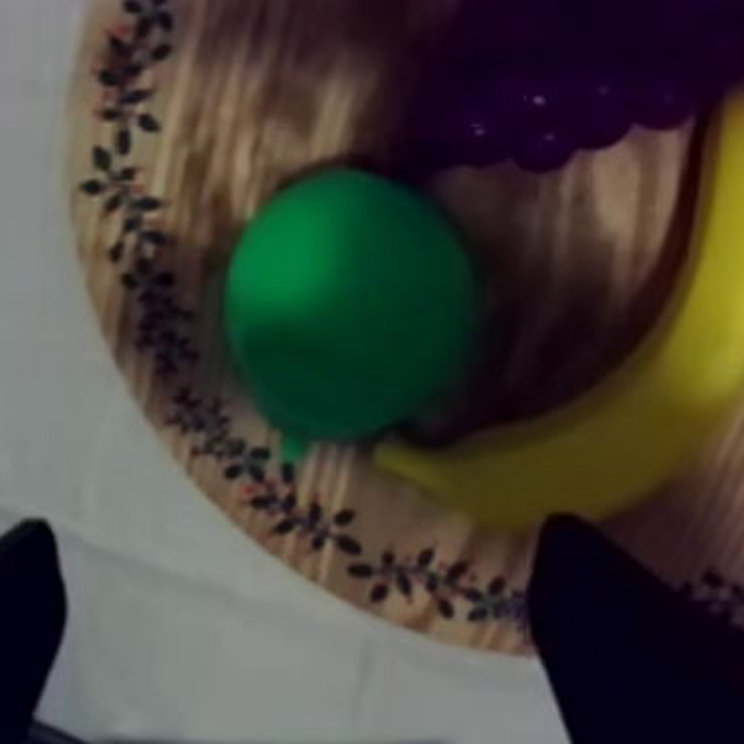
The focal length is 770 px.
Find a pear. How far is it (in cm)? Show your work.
Pixel: (353, 301)
Opposite edges: (287, 184), (406, 421)
Size in pixels = √((406 − 287)² + (421 − 184)²) = 265 px
Real size ≈ 6.6 cm
Depth = focal length × real size ÷ size in pixels = 770 × 6.6 ÷ 265 = 19.2 cm
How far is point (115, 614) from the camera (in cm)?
30.2
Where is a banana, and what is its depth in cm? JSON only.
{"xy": [671, 378], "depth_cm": 17.8}
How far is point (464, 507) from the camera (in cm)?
22.0
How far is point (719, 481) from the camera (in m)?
0.21
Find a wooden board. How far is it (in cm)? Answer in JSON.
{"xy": [234, 119], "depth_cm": 22.7}
